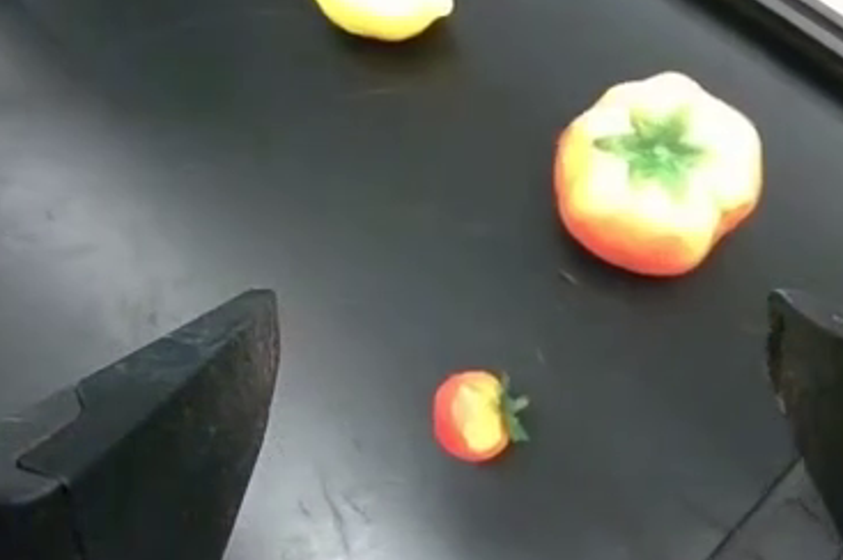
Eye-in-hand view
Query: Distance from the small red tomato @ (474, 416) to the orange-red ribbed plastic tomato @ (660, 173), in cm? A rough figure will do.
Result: The distance from the orange-red ribbed plastic tomato @ (660, 173) to the small red tomato @ (474, 416) is 11 cm.
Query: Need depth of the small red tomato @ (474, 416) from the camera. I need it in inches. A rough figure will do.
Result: The distance between the lens and the small red tomato @ (474, 416) is 11 in.
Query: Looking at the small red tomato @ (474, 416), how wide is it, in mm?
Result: The span of the small red tomato @ (474, 416) from edge to edge is 33 mm.
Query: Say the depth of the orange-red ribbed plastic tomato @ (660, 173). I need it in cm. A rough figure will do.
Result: From the viewpoint of this photo, the orange-red ribbed plastic tomato @ (660, 173) is 28 cm away.
